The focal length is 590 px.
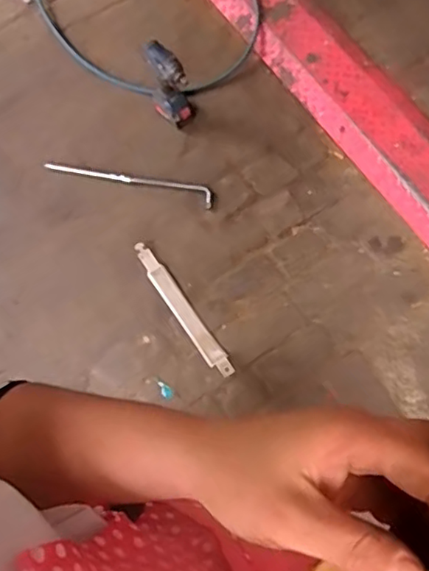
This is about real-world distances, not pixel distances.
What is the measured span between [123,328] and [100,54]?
910 millimetres

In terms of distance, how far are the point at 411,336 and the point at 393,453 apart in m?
1.318

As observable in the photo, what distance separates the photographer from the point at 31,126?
5.994ft

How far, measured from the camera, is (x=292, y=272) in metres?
1.611

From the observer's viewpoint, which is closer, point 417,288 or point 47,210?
point 417,288

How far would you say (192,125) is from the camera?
5.790 ft

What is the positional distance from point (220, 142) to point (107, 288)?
0.537m

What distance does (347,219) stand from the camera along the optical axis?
163.3 centimetres

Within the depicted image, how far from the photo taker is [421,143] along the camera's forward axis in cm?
161.8

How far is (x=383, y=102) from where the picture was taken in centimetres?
165.7

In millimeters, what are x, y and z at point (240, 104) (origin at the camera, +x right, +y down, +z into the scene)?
(82, -544, 1766)

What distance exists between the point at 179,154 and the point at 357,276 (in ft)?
2.067

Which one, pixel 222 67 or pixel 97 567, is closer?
pixel 97 567

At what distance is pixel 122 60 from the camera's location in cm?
187.9

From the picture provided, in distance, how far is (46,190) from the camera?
175.4cm

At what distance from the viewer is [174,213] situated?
167.7cm

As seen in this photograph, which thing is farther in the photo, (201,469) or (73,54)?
(73,54)

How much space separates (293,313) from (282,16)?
96.9 cm

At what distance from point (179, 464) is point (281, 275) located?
1347 millimetres

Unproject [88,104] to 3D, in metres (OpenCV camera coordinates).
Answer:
(-0.372, -0.547, 1.826)

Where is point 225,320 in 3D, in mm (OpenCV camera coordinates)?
(32, 92, 1570)

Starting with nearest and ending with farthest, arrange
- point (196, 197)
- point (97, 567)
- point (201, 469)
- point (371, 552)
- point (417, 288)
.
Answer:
point (371, 552)
point (201, 469)
point (97, 567)
point (417, 288)
point (196, 197)

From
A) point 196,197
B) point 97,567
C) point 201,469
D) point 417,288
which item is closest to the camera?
point 201,469
